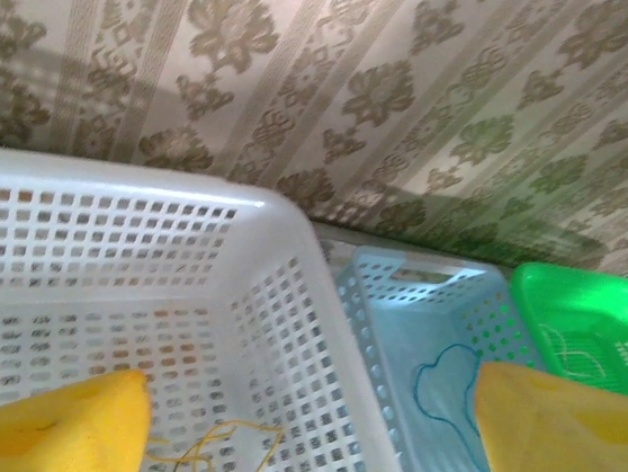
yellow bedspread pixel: not found
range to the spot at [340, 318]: 28.5 cm
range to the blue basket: 42.8 cm
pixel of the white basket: [166, 188]
